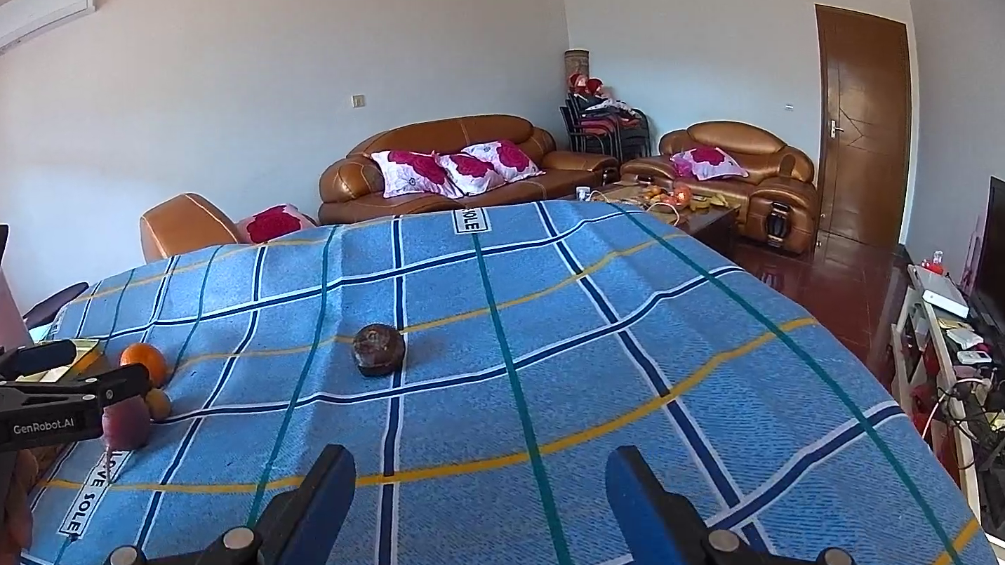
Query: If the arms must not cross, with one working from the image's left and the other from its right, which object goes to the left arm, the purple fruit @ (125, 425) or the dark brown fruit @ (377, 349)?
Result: the purple fruit
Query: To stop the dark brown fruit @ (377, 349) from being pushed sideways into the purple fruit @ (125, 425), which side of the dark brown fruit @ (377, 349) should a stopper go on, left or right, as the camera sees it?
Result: left
